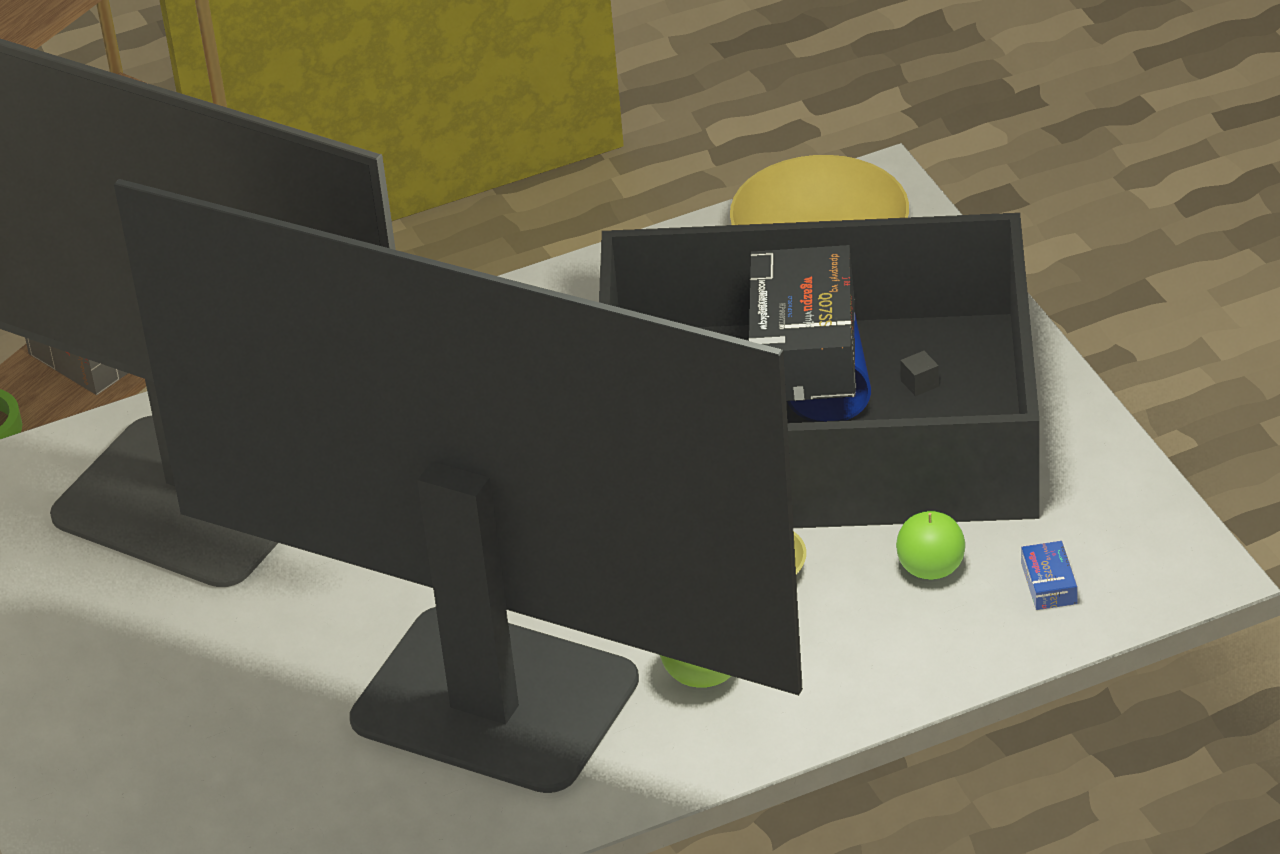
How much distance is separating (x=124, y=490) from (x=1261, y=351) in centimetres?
170.6

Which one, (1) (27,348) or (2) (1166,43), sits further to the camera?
(2) (1166,43)

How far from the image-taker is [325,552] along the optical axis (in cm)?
331.2

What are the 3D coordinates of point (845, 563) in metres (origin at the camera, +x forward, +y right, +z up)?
(3.445, 0.186, -0.124)

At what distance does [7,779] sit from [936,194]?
1139mm

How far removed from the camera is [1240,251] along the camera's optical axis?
4.865 metres

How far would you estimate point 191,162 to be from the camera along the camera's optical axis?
3.244 metres

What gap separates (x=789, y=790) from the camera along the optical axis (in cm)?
326.2

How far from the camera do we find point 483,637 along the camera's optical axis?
3245 millimetres

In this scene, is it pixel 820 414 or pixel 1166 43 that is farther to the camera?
pixel 1166 43

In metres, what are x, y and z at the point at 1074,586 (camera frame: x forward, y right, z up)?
(3.370, 0.386, -0.142)

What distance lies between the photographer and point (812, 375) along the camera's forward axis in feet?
11.379

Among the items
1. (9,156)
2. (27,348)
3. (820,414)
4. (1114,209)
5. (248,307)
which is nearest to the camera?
(248,307)

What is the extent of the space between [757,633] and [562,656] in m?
0.297

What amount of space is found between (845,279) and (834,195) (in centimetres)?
31.4

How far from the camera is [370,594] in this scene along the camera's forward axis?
3458 millimetres

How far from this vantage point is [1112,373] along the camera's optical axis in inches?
185.21
